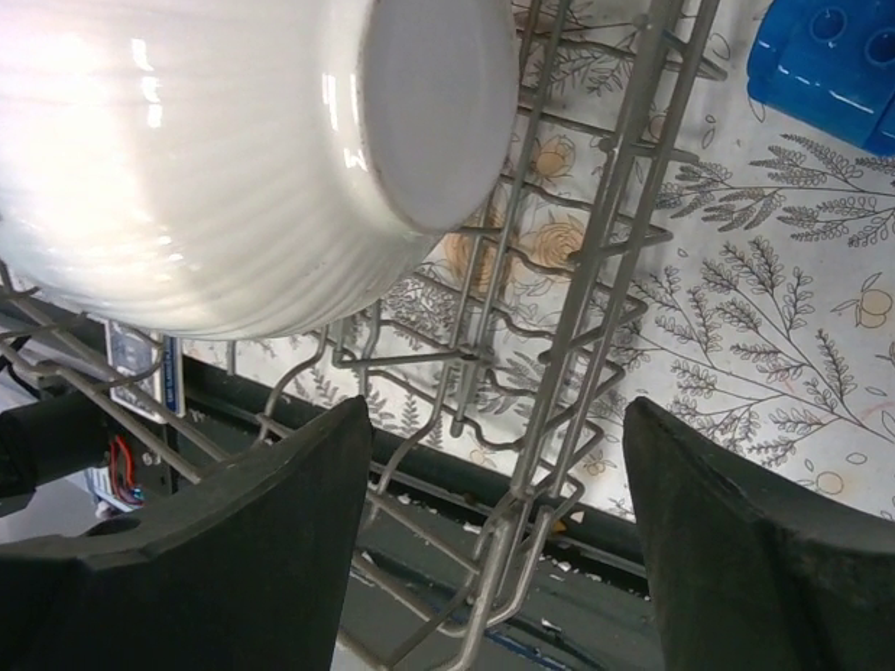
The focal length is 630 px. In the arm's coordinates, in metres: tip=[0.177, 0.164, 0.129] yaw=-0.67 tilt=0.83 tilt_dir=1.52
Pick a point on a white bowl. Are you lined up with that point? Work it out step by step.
White bowl: pixel (226, 136)
Going straight down, the gripper lands at: (552, 377)
Error right in the picture ≈ -0.007 m
Error up in the picture ≈ 0.058 m
Picture right, in the arm's axes = (cos(yaw), sin(yaw)) = (cos(-0.67), sin(-0.67)) = (0.784, -0.621)
Picture up, in the arm's axes = (-sin(yaw), cos(yaw)) = (0.621, 0.784)
Move = error right * picture right + error up * picture up = -0.007 * (0.784, -0.621) + 0.058 * (0.621, 0.784) = (0.031, 0.050) m
Goal = tip + move = (0.177, 0.164) + (0.031, 0.050) = (0.208, 0.214) m
Distance to move = sqrt(0.031^2 + 0.050^2) = 0.059 m
Lined up (within 0.02 m)? 0.059 >= 0.02, so no
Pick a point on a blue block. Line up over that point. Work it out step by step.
Blue block: pixel (869, 41)
Going straight down, the gripper lands at: (552, 377)
Error right in the picture ≈ 0.064 m
Error up in the picture ≈ 0.088 m
Picture right, in the arm's axes = (cos(yaw), sin(yaw)) = (cos(-0.67), sin(-0.67)) = (0.784, -0.621)
Picture up, in the arm's axes = (-sin(yaw), cos(yaw)) = (0.621, 0.784)
Move = error right * picture right + error up * picture up = 0.064 * (0.784, -0.621) + 0.088 * (0.621, 0.784) = (0.105, 0.029) m
Goal = tip + move = (0.177, 0.164) + (0.105, 0.029) = (0.282, 0.193) m
Distance to move = sqrt(0.105^2 + 0.029^2) = 0.109 m
Lined up before moving (within 0.02 m)? 0.109 >= 0.02, so no
